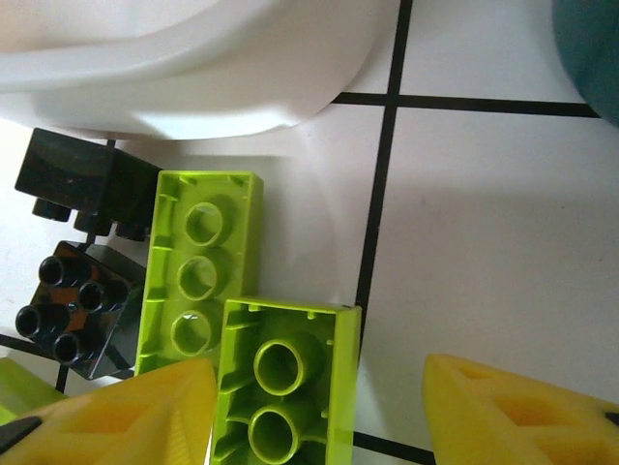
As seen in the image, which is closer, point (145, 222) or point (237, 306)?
point (237, 306)

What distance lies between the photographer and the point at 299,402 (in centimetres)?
9.6

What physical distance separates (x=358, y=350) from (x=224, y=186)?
62 millimetres

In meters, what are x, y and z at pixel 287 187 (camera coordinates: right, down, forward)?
(-0.007, -0.016, 0.121)

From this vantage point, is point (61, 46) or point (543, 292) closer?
point (543, 292)

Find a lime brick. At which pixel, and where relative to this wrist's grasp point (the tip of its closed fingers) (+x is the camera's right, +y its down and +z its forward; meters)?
(285,383), offset (-0.008, 0.003, 0.003)

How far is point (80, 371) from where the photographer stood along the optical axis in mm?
113

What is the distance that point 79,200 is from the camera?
0.102 meters

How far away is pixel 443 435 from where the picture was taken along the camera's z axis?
8.0 centimetres

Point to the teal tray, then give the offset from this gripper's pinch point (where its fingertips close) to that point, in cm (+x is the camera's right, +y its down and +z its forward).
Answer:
(595, 39), offset (6.3, -7.9, -0.7)

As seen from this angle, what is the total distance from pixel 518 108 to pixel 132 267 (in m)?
0.125

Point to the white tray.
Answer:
(193,68)

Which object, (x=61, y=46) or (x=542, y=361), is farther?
(x=61, y=46)

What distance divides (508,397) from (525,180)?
0.061 metres

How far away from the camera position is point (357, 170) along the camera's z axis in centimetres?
11.6

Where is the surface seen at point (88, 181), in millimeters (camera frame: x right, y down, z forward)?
(-59, -15, 101)

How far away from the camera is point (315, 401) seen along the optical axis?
9.9 centimetres

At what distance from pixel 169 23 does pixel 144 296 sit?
0.321 feet

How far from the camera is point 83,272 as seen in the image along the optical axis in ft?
0.368

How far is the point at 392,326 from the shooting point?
0.109 m
